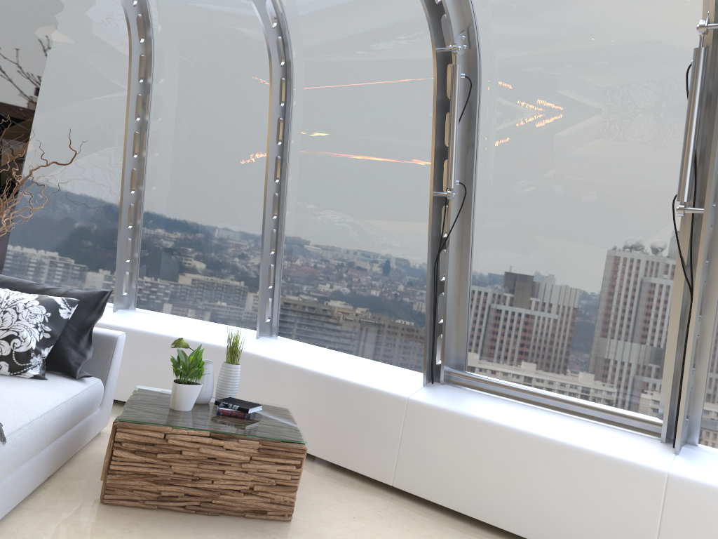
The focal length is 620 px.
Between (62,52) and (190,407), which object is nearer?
(190,407)

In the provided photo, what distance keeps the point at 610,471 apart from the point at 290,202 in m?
3.07

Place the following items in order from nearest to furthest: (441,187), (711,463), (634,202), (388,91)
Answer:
(711,463) < (634,202) < (441,187) < (388,91)

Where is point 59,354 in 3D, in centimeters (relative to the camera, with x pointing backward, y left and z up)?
(-362, 175, -49)

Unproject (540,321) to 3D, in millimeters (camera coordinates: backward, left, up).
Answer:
(-3977, -1159, -334)

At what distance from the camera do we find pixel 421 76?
4200 mm

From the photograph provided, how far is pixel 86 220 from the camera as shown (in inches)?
211

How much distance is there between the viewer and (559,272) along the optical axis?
3.85m

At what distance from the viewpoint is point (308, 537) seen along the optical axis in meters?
3.09

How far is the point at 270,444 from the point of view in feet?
10.5

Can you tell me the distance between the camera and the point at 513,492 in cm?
356

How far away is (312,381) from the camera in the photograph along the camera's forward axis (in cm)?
448

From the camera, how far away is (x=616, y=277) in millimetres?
3657

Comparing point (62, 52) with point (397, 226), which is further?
point (62, 52)

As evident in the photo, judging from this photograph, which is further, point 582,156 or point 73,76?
point 73,76

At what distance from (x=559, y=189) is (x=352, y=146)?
5.23 ft

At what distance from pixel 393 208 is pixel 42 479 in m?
2.74

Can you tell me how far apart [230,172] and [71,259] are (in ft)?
5.44

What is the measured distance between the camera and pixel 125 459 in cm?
305

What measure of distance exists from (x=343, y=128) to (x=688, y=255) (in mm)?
2514

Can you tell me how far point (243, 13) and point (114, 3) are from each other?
40.2 inches

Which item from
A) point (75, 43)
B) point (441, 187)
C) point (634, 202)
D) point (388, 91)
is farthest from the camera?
point (75, 43)

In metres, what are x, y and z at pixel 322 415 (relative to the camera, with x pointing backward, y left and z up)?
(-4.39, 0.25, -1.03)
